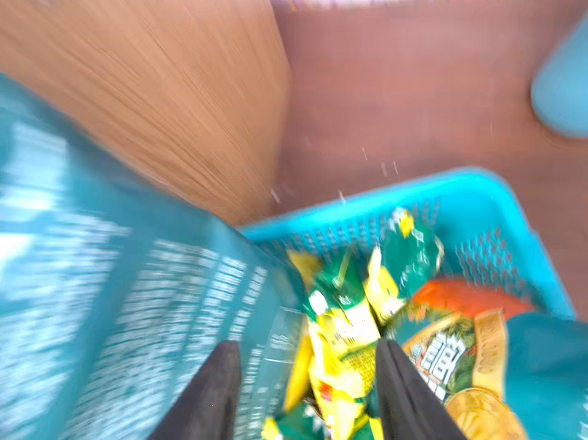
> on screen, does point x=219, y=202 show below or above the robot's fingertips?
above
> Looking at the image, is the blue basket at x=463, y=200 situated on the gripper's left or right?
right
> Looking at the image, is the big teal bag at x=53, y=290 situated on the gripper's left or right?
left
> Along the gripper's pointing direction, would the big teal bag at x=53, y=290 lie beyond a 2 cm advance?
yep
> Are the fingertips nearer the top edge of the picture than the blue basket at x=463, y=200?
nope
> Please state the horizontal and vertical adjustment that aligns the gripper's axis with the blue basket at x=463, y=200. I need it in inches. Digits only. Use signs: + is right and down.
(5.8, 2.1)
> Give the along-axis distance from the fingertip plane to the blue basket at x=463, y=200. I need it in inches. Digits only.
7.5
